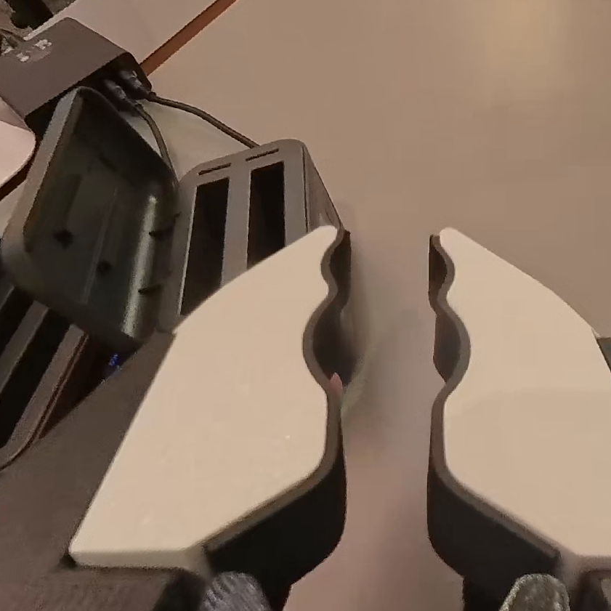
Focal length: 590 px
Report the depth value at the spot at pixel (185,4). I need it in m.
The camera is 0.43 metres from the spot at pixel (185,4).
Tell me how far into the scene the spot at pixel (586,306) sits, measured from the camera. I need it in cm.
18 centimetres from the camera.
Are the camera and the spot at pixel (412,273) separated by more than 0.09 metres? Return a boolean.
True
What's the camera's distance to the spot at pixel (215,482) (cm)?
I'd estimate 7 centimetres.
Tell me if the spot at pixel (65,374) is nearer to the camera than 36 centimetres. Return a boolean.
True
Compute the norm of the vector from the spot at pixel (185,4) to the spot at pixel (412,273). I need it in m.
approx 0.32 metres
